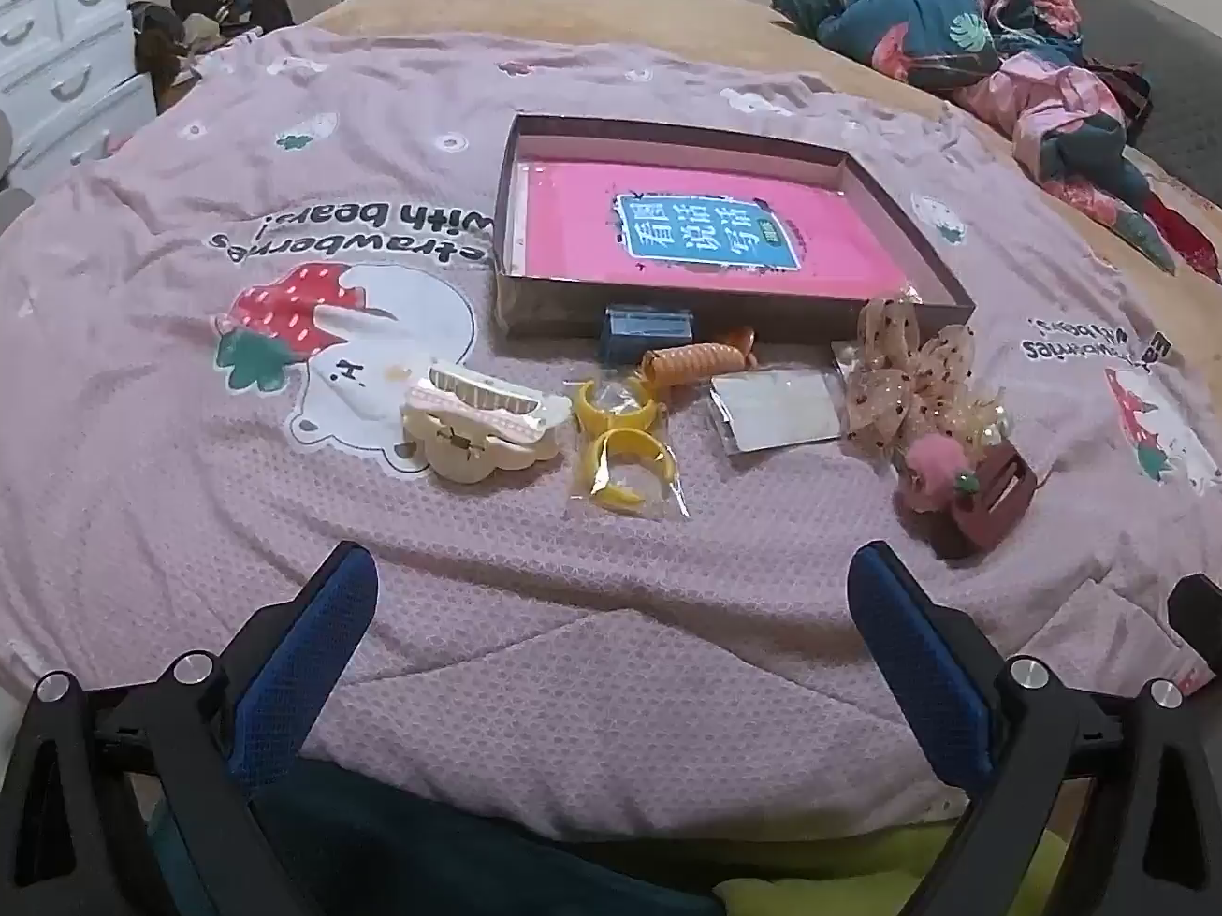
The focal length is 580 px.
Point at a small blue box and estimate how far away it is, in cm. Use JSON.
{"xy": [632, 330], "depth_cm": 27.8}
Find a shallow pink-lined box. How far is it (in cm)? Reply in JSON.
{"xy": [778, 237], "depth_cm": 40.3}
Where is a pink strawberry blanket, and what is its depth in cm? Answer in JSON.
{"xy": [149, 418], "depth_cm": 22.5}
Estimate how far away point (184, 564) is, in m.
0.181
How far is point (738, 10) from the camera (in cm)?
129.8
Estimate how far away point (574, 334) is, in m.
0.306
